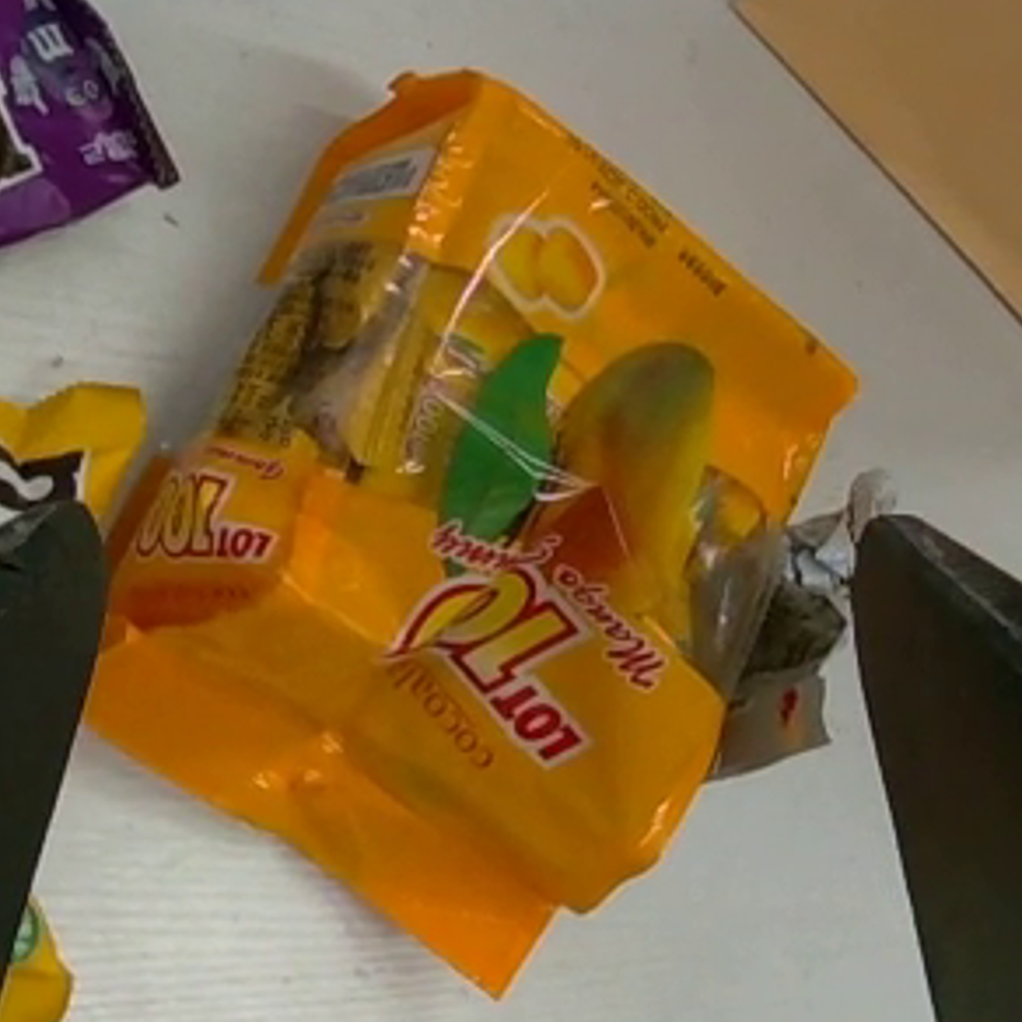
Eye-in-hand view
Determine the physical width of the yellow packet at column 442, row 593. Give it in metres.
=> 0.126
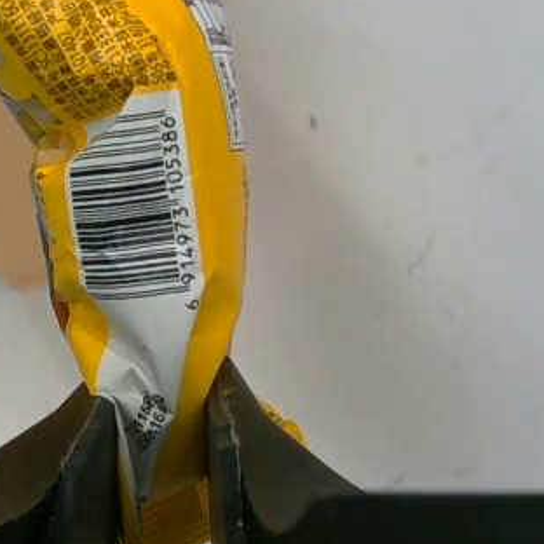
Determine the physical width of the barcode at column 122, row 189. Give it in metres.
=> 0.017
